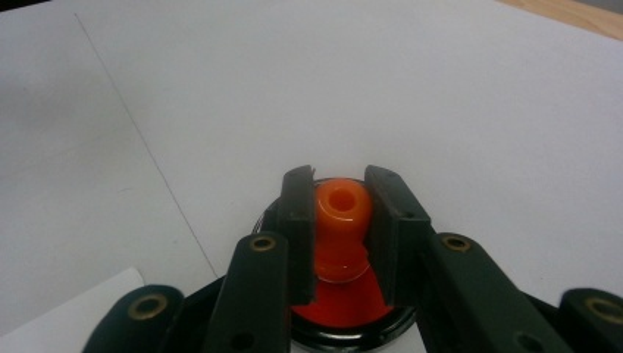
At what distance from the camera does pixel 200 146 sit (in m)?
0.176

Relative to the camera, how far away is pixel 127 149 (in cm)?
17.8

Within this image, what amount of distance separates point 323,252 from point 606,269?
112 millimetres

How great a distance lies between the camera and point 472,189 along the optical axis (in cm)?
14.8

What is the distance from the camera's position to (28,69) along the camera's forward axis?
0.778 ft

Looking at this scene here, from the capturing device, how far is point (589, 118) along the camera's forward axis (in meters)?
0.173

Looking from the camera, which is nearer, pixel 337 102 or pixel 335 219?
pixel 335 219

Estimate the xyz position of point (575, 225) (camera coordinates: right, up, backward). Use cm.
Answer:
(11.1, -2.1, -13.3)

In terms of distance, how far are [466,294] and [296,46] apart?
222 millimetres

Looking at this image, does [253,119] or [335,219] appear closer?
[335,219]

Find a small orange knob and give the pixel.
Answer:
(338,211)

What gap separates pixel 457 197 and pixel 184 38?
0.234m

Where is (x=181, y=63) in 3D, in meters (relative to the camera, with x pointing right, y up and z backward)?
(-0.094, 0.081, -0.231)

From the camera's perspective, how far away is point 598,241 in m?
0.127

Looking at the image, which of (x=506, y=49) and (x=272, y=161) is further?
(x=506, y=49)

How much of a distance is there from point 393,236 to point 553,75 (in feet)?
0.648

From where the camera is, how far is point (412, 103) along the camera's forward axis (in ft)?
0.619

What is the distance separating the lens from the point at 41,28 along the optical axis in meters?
0.279
